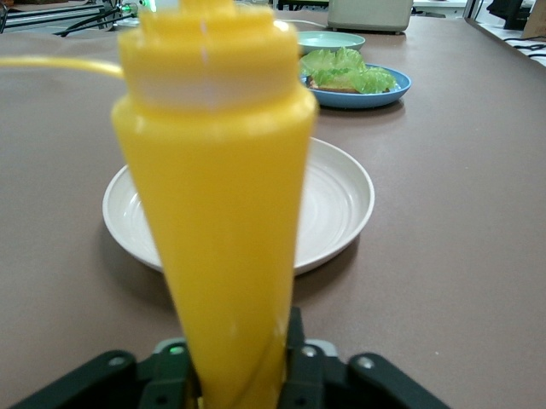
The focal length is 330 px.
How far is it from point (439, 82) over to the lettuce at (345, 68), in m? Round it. 0.21 m
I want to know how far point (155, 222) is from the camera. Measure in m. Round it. 0.07 m
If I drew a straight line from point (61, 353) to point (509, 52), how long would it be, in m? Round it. 1.01 m
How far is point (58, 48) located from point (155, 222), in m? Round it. 0.82 m
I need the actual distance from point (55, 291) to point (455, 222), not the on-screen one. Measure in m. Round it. 0.28 m
